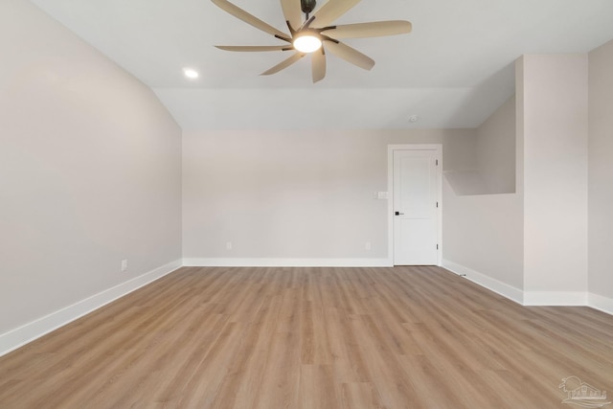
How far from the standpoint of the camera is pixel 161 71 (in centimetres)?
295

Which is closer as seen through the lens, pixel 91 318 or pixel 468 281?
pixel 91 318

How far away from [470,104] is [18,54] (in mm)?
5133

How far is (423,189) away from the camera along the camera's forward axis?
4250mm

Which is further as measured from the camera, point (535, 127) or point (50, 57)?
point (535, 127)

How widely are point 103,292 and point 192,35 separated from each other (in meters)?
2.90

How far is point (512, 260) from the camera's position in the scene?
273cm

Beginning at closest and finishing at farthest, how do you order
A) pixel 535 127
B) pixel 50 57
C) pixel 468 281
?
pixel 50 57 → pixel 535 127 → pixel 468 281

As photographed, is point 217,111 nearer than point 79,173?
No

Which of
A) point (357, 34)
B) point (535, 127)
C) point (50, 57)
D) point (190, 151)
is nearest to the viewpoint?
point (357, 34)

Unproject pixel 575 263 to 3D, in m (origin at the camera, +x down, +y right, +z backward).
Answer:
(0.65, 2.95, -2.57)

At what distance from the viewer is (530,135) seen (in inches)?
102

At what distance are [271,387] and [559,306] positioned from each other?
3.15 meters

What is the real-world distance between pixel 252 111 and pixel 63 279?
10.1ft

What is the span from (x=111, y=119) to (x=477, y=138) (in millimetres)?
5517

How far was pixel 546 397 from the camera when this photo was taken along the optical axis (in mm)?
1328

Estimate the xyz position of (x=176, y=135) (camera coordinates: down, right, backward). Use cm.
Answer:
(-121, -228, -410)

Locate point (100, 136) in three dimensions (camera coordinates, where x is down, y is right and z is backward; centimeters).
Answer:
(-75, -227, -257)

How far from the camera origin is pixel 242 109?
376 cm

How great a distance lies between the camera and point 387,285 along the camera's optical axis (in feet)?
10.6

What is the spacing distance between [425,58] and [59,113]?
377 centimetres

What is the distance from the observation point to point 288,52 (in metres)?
2.64

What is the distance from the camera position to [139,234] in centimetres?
317
